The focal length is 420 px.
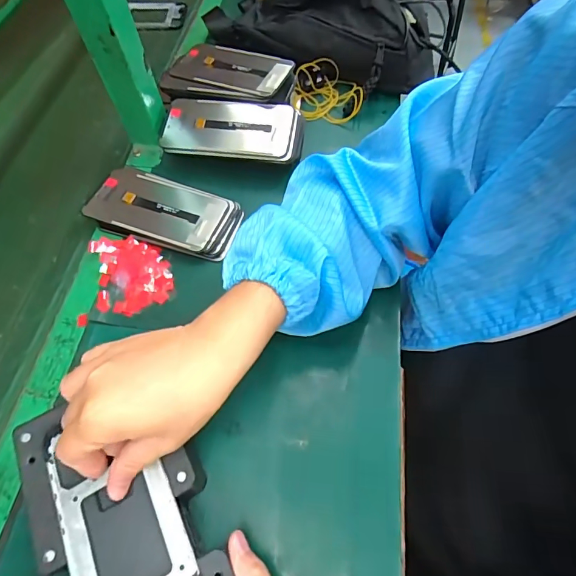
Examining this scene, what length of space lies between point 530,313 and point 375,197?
0.476 feet

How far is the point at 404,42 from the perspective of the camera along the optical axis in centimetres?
50.9

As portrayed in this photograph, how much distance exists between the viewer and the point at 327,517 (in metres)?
0.356

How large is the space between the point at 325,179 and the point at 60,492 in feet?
1.052

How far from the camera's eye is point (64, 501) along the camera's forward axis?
31.9 centimetres

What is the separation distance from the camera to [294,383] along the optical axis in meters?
0.394

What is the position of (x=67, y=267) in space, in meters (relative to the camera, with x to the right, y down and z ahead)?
(-0.242, -0.025, 0.459)

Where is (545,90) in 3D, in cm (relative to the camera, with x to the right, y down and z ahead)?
(15.3, -11.8, 23.5)

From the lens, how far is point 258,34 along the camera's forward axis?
57.6cm

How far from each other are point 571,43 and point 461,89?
89 millimetres

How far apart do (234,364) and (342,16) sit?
0.493 m

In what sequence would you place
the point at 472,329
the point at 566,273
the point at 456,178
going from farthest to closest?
the point at 472,329, the point at 456,178, the point at 566,273

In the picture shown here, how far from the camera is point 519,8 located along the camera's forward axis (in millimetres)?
2098

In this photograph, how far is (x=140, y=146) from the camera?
1.694 feet

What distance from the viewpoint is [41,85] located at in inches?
21.97

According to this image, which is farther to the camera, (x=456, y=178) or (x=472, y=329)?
(x=472, y=329)

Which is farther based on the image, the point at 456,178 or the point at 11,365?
the point at 11,365

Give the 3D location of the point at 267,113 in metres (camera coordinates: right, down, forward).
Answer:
(-0.025, -0.212, 0.483)

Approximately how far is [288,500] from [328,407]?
7.9 cm

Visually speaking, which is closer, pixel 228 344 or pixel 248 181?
pixel 228 344

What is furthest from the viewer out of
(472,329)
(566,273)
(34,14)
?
(34,14)

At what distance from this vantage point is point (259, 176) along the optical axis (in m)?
0.482

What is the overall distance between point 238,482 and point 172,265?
8.62 inches
